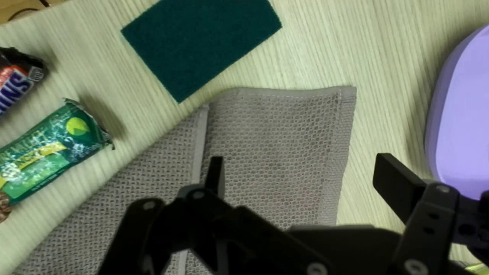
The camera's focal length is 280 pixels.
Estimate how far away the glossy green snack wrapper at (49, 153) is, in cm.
21.0
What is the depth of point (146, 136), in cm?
25.0
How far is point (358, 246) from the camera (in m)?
0.086
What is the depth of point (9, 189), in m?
0.219
